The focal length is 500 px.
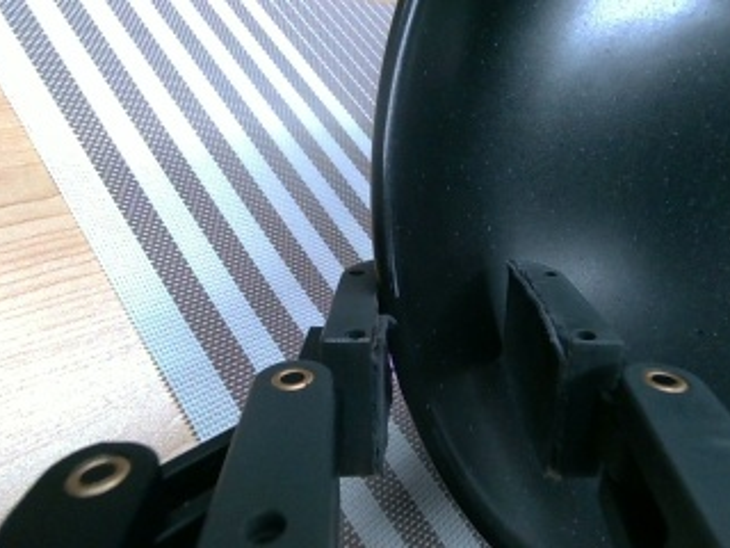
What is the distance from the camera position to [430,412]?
0.301 ft

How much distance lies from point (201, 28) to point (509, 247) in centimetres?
23.0

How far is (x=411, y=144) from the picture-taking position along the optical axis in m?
0.096

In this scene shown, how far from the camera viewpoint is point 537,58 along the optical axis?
4.43 inches

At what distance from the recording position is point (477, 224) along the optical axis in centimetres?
11.1

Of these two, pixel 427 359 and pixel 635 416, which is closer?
pixel 635 416

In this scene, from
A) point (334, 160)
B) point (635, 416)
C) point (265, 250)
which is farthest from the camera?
point (334, 160)

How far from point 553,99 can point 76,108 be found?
182mm

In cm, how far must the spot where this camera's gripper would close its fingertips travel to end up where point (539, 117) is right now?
5.3

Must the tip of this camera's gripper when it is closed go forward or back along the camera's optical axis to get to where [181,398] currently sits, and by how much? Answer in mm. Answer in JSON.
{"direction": "forward", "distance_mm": 41}

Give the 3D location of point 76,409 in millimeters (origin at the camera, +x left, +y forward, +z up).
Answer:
(79, 141, -37)

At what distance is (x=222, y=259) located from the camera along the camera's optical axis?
0.189 meters

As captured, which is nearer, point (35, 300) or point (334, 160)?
point (35, 300)

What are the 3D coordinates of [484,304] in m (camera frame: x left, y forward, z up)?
(-0.027, 0.110, -0.007)

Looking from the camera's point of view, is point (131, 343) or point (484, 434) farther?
point (131, 343)

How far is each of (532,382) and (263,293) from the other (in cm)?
12.5

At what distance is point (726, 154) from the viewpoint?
0.144 metres

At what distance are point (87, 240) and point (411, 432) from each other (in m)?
0.129

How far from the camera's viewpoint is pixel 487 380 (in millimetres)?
104

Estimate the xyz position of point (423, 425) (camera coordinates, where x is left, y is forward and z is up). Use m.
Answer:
(-0.011, 0.091, -0.028)

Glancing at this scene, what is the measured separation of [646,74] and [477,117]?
2.32 inches

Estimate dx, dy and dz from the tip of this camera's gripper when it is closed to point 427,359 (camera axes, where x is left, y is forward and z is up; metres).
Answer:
(0.006, -0.017, -0.009)

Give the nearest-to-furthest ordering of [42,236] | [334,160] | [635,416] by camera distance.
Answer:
1. [635,416]
2. [42,236]
3. [334,160]

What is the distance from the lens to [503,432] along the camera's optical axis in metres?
0.102

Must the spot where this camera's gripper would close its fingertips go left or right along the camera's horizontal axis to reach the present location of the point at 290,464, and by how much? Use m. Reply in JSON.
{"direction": "left", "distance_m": 0.026}

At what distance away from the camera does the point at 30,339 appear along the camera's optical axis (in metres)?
0.148

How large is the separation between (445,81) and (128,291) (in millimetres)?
124
